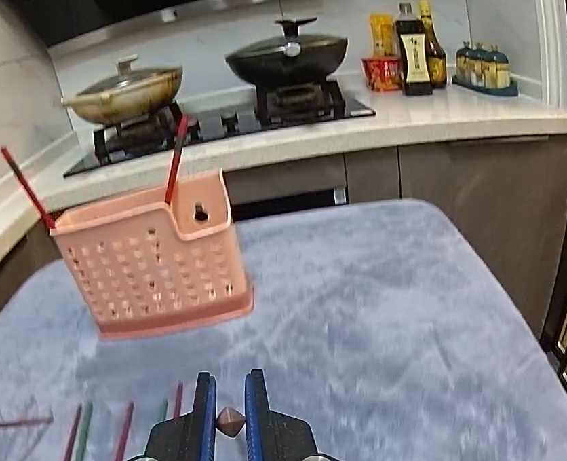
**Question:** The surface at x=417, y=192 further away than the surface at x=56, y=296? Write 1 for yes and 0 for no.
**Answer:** 1

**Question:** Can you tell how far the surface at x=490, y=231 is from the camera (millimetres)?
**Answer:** 976 mm.

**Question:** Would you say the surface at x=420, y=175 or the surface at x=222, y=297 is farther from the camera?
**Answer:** The surface at x=420, y=175.

